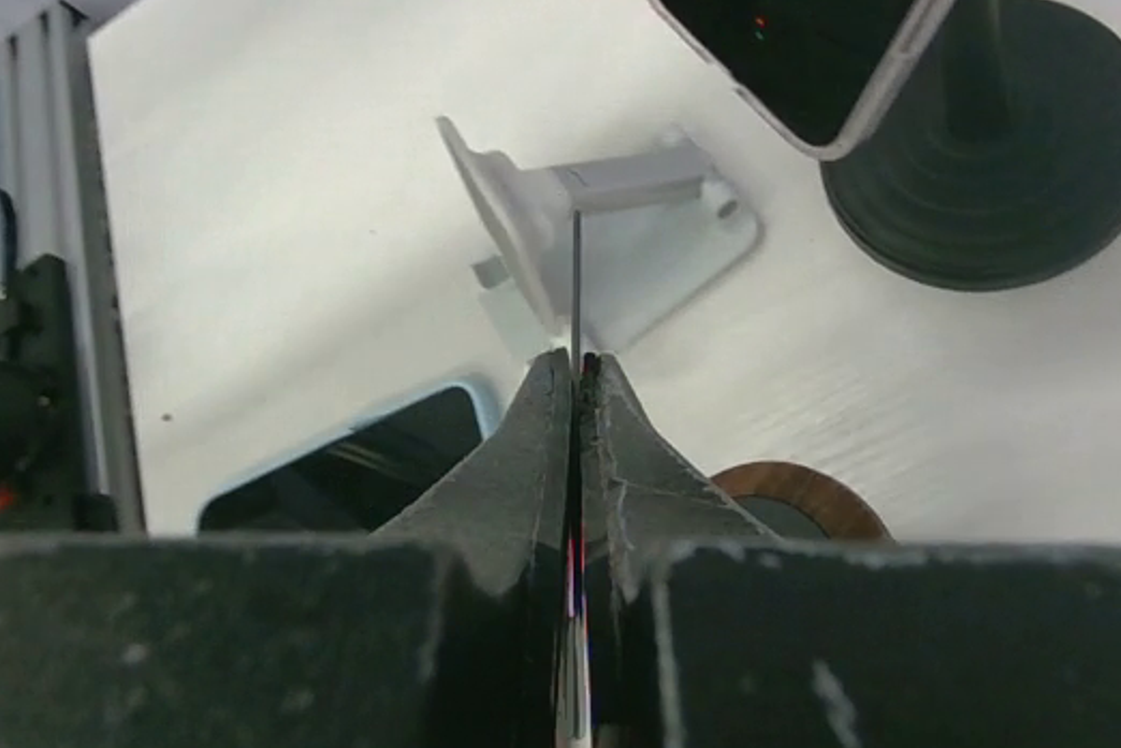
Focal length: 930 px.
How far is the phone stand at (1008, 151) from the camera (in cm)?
31.5
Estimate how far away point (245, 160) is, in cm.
49.3
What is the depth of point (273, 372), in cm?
43.0
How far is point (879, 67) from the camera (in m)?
0.188
